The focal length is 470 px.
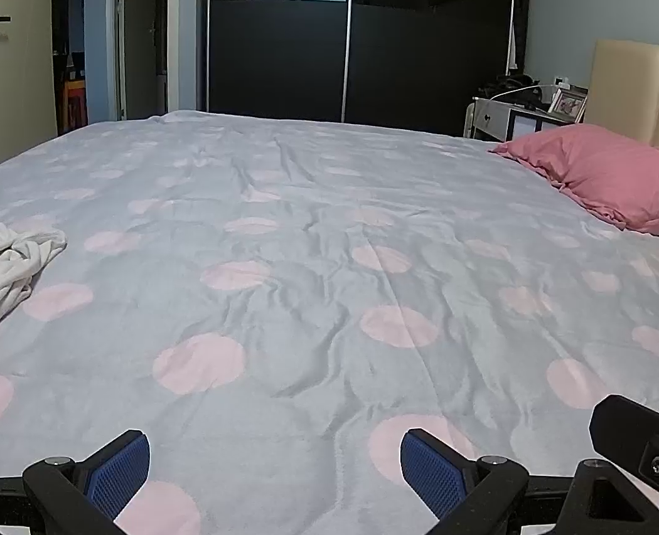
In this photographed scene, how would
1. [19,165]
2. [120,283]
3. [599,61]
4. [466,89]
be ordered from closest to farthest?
[120,283] → [19,165] → [599,61] → [466,89]

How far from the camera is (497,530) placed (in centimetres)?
7.0

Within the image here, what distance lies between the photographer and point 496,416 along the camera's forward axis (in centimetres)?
32.8

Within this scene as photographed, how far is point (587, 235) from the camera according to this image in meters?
0.78

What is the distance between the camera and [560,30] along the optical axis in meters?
1.98

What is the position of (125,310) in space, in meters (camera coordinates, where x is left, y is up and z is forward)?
(0.187, -0.037, 0.402)

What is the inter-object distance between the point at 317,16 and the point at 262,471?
8.211 ft

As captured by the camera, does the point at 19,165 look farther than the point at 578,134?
No

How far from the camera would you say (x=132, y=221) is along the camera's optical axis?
0.61 m

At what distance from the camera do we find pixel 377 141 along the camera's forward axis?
134.7cm

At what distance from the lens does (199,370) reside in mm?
339

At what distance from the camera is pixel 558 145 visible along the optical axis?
1255mm

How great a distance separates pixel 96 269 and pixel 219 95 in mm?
2205

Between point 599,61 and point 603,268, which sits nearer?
point 603,268

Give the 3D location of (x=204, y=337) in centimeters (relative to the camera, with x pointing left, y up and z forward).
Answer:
(10.4, -5.7, 37.9)

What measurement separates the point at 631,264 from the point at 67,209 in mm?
928

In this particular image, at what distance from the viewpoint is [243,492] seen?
0.799ft

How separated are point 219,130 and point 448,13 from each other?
5.558 feet

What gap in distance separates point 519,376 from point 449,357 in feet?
0.21

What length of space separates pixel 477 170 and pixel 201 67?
5.990 ft

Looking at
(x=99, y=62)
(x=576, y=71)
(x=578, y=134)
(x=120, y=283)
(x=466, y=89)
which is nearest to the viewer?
(x=120, y=283)

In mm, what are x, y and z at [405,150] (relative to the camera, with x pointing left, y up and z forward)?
(-209, 321, 1248)

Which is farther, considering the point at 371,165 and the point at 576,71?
the point at 576,71
